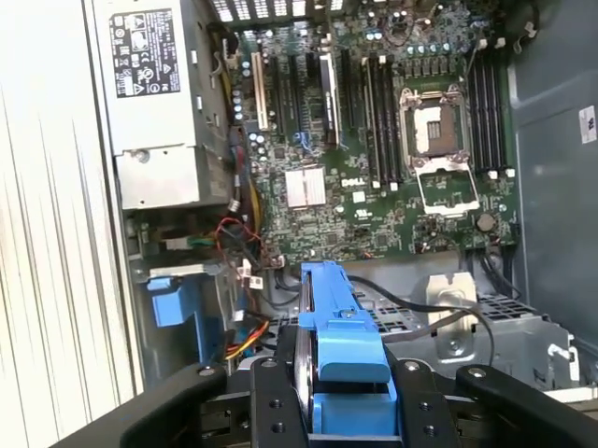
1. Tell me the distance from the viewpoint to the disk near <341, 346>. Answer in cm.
The depth is 10.1 centimeters.
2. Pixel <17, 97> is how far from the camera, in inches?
That's 18.3 inches.
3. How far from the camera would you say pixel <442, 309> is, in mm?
Close to 356 millimeters.
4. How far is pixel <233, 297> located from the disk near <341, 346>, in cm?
Estimated: 27.1 centimeters.
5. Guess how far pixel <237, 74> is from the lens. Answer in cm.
Estimated at 42.8 centimeters.
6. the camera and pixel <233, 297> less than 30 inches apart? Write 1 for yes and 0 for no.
1
